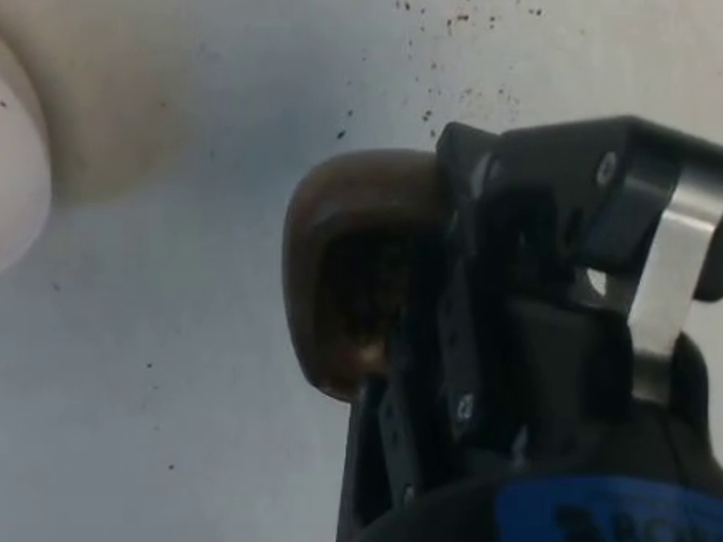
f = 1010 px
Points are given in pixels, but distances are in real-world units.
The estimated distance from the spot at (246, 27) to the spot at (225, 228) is 9.4 cm.
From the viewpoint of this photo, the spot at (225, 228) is 43.3 cm away.
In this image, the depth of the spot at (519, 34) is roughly 37.8 cm.
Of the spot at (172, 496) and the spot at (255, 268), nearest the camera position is the spot at (255, 268).
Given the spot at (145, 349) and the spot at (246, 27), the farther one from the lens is the spot at (145, 349).
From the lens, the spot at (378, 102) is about 39.5 cm away.
